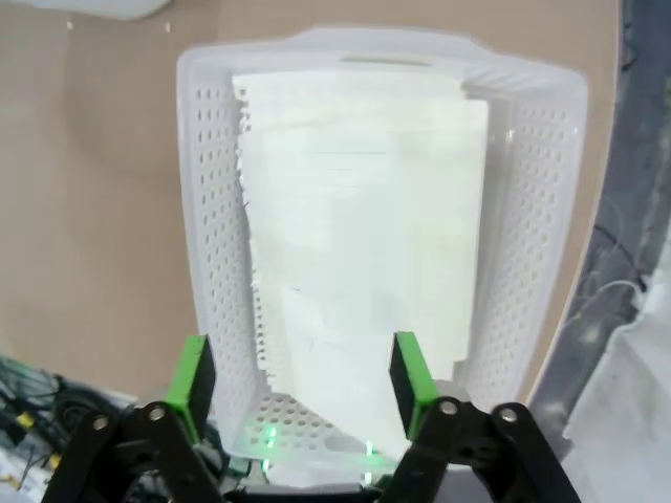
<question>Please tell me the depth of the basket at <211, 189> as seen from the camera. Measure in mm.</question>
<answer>217 mm</answer>
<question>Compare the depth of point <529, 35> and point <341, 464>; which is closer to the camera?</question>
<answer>Point <529, 35></answer>
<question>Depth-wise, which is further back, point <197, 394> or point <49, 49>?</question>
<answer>Point <49, 49></answer>
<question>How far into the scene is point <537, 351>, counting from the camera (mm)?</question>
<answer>301 mm</answer>
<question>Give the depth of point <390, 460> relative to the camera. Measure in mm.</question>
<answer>265 mm</answer>
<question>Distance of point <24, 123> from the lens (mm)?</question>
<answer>251 mm</answer>
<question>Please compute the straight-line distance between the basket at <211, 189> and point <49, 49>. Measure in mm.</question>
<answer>224 mm</answer>
